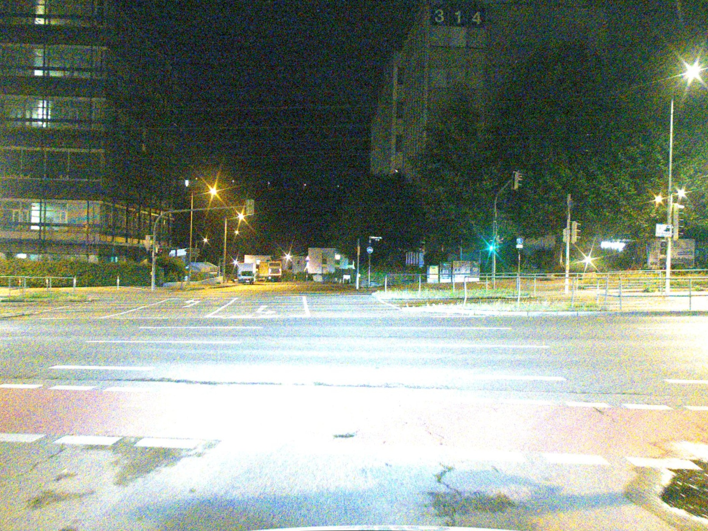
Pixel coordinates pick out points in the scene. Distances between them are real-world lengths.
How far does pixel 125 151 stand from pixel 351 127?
37.6m

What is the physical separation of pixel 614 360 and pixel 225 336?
25.6 feet

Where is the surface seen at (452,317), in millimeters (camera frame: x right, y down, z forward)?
(2725, 1374, 19903)

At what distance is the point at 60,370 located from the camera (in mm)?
10317

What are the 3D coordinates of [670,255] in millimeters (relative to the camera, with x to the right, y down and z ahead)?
(22890, -724, 51582)

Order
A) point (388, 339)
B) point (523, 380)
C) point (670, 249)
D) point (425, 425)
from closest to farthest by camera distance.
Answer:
point (425, 425), point (523, 380), point (388, 339), point (670, 249)

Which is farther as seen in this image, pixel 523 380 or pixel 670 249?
pixel 670 249

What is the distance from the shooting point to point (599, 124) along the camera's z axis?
49.7 m

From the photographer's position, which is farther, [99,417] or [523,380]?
[523,380]

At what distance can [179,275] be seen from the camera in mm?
65051

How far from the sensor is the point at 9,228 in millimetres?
57290

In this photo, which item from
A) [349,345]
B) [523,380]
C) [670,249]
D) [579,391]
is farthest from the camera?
[670,249]

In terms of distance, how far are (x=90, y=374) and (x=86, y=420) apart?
10.5 feet

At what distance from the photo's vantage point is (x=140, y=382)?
30.7ft

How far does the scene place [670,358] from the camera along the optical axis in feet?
40.7

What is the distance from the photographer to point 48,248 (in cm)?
5581

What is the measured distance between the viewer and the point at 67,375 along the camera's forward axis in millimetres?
9857

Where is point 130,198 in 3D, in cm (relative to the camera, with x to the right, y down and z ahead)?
(-1884, -541, 6025)

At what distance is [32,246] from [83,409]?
175 ft

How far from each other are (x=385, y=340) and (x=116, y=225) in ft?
153

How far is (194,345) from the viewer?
13.7 metres

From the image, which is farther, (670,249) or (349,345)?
(670,249)

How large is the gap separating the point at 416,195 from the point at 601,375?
43672mm
